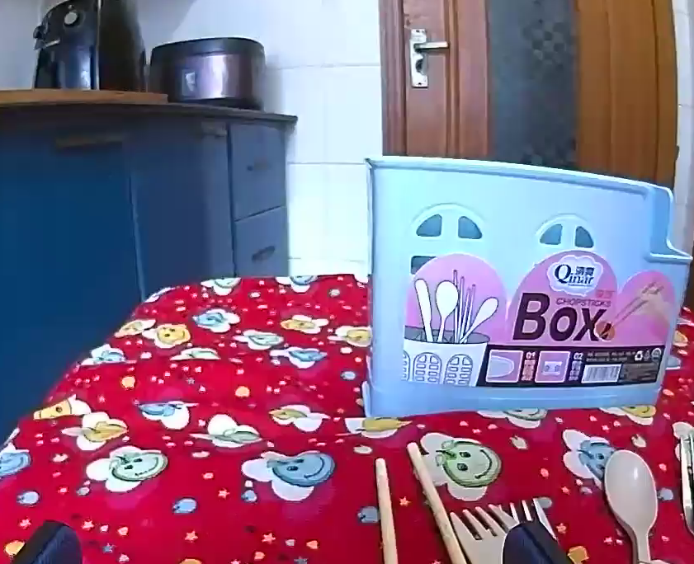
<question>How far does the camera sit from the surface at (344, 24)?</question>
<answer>1376 mm</answer>
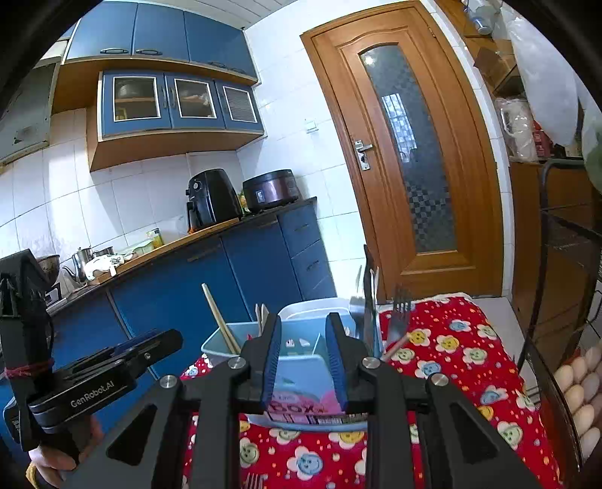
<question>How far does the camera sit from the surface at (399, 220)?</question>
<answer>1241 mm</answer>
